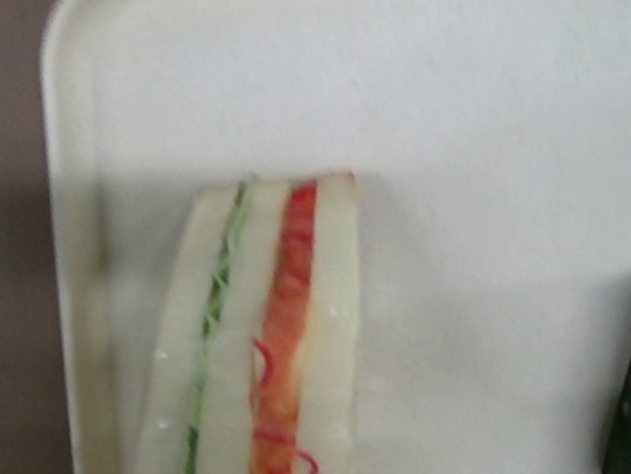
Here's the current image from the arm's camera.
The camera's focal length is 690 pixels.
Operator: Is it the case that the spot at pixel (x=488, y=195) is closer to the camera than the sandwich at (x=258, y=405)? (yes/no)
Robot: No.
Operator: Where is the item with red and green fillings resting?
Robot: It is resting in a white tray.
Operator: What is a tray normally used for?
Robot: Holding or carrying things
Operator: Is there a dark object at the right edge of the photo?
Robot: Yes, part of a dark object shows at the lower right edge.
